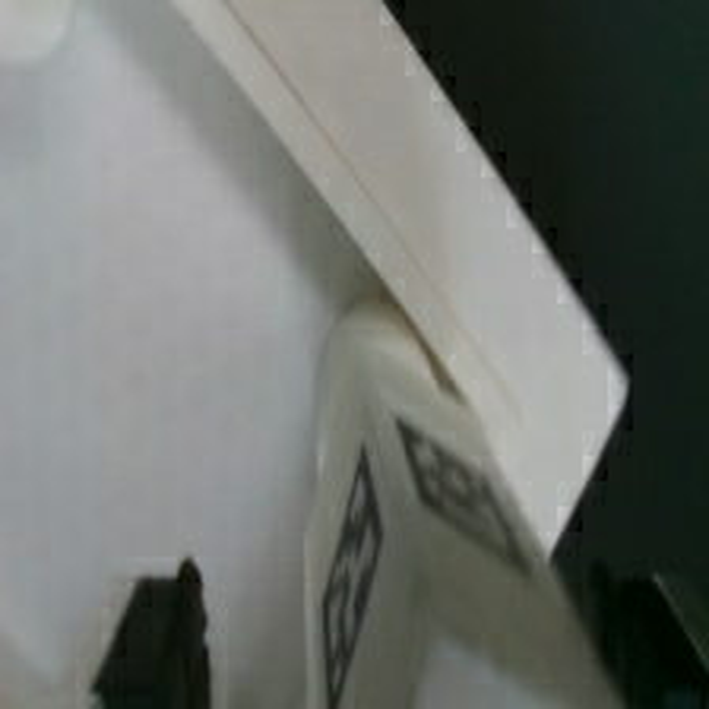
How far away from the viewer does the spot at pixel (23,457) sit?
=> Approximately 14.9 centimetres
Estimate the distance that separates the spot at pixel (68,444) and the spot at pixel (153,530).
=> Approximately 2.8 centimetres
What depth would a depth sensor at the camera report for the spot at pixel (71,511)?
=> Approximately 15.2 centimetres
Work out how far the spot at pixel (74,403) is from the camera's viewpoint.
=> Approximately 14.7 centimetres
